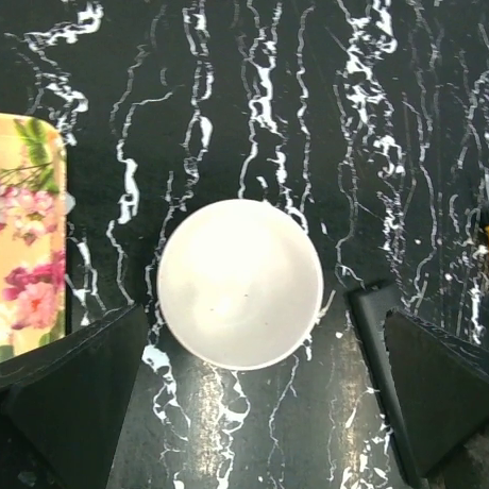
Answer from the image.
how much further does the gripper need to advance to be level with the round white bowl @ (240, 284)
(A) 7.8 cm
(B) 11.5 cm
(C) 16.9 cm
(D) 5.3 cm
B
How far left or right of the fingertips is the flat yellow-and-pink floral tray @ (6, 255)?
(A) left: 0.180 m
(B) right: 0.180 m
A
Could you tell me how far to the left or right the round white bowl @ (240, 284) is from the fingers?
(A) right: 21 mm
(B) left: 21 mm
B
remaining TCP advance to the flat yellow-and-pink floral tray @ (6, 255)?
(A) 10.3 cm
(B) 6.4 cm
A
